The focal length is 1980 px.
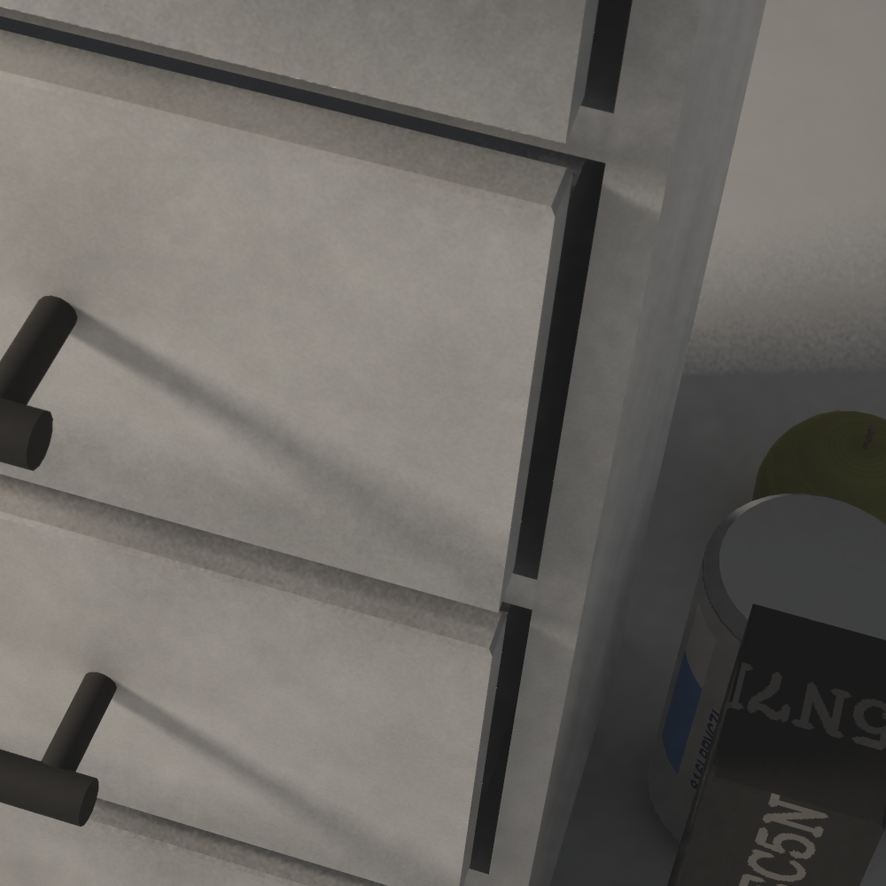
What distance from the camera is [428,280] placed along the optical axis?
331 mm

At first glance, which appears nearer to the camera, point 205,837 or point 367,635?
point 367,635

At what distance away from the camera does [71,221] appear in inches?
13.62

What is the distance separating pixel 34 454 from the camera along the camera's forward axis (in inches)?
13.51

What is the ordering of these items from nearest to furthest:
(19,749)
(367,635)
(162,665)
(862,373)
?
1. (367,635)
2. (162,665)
3. (19,749)
4. (862,373)

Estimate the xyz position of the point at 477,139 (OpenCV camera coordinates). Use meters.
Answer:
(0.009, -0.074, 0.485)

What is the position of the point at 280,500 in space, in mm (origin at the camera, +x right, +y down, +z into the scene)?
(-32, 11, 386)

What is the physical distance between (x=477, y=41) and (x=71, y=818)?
215mm

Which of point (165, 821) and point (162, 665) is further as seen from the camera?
point (165, 821)

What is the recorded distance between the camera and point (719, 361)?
79.7cm

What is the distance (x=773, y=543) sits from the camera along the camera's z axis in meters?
0.578

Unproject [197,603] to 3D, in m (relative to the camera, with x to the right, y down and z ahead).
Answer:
(-0.052, 0.034, 0.420)

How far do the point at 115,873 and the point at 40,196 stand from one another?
239 mm

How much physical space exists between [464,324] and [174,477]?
8.3 centimetres

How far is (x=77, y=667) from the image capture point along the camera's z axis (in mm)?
453

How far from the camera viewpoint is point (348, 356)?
350 millimetres

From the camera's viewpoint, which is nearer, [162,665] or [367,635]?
[367,635]

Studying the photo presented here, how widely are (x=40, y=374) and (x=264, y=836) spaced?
0.569 ft

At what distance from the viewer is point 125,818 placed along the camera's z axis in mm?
508

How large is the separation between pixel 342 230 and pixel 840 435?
39.6 centimetres

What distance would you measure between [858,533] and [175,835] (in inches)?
8.60

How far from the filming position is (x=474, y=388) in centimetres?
34.7

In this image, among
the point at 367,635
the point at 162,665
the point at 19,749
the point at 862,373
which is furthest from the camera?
the point at 862,373
